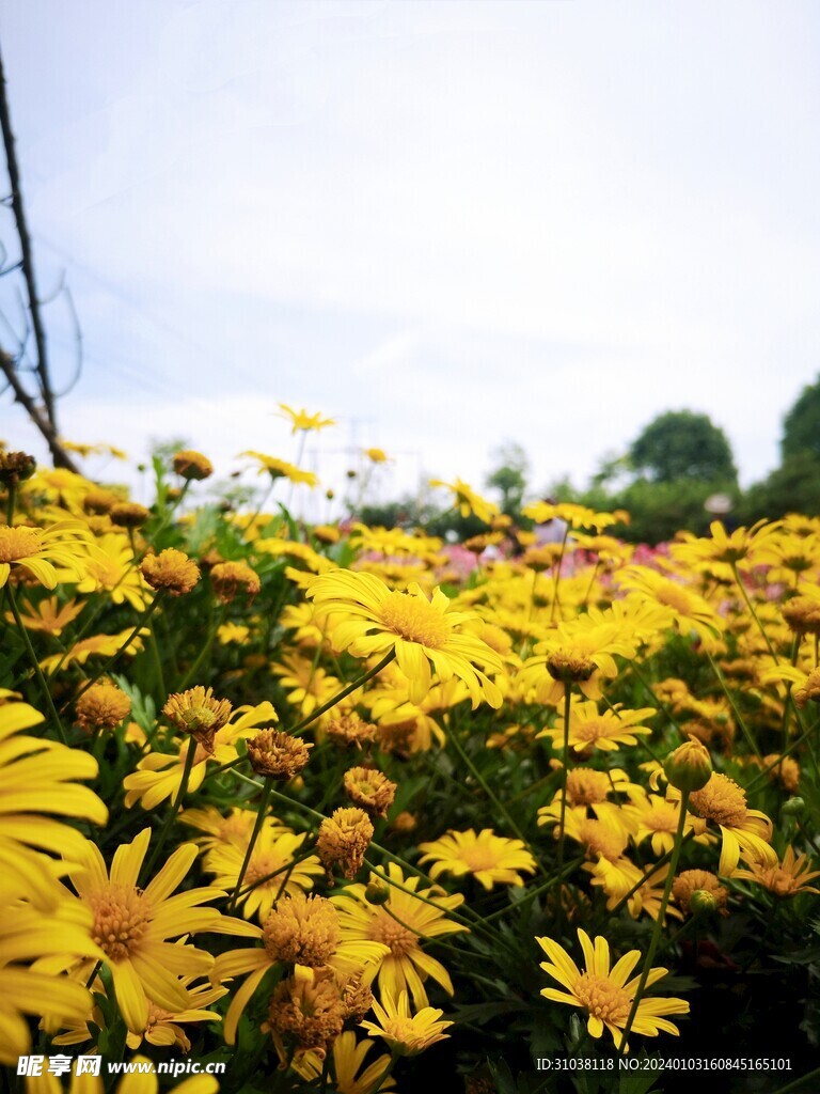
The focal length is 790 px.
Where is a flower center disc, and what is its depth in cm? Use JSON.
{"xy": [121, 920], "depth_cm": 18.1}
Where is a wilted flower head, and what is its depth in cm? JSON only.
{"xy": [302, 930], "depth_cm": 19.4}
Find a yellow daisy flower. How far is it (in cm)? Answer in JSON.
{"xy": [146, 924], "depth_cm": 18.4}
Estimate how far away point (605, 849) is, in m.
0.289
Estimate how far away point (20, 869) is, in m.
0.132
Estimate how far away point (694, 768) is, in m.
0.204
